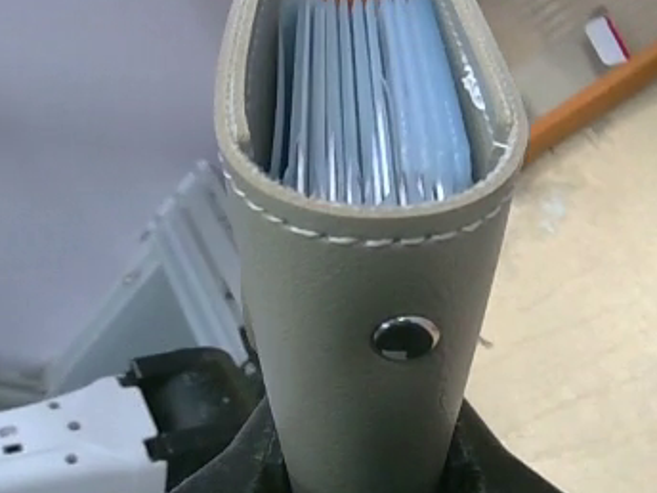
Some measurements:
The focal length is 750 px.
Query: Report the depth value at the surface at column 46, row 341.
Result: approximately 733 mm
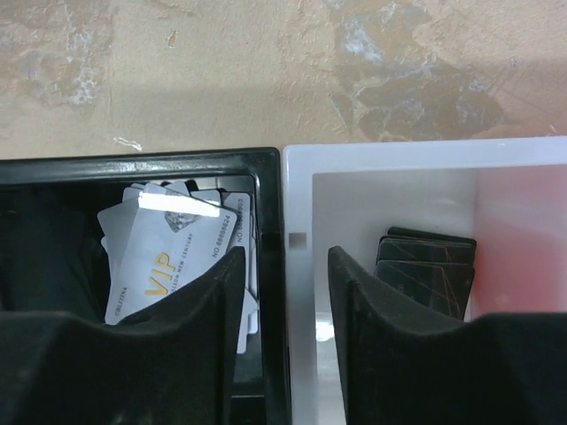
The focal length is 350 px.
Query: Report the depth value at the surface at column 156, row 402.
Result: approximately 58 mm
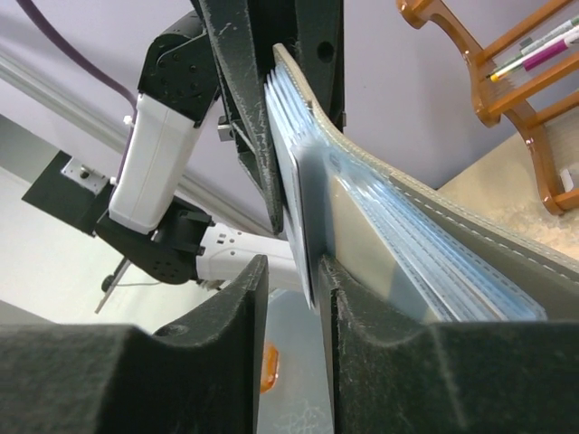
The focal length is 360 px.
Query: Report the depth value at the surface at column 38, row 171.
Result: approximately 2754 mm
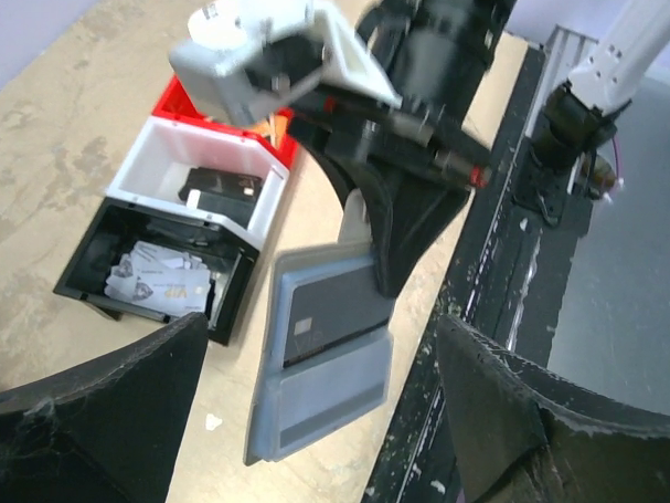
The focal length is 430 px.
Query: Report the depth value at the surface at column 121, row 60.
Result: approximately 679 mm
